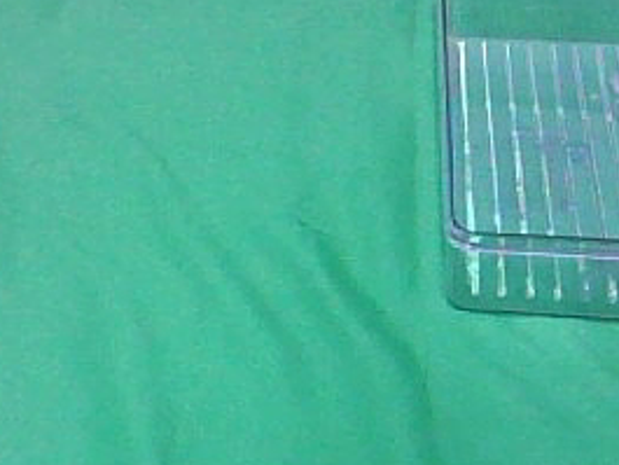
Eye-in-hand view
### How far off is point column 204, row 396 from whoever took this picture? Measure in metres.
0.427

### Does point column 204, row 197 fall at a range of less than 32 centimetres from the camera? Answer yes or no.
No

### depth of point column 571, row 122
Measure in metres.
0.538

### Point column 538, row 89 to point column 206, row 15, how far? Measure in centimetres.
16.8

